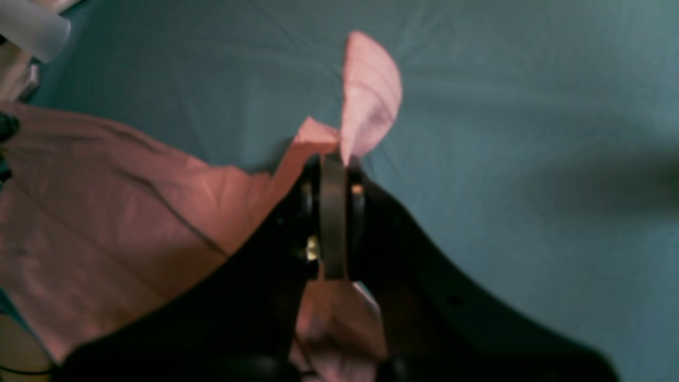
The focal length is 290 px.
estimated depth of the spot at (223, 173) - 0.280 m
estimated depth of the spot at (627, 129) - 0.182 m
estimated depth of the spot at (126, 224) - 0.309 m
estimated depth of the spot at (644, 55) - 0.188 m
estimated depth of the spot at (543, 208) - 0.187 m
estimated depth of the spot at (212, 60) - 0.320 m
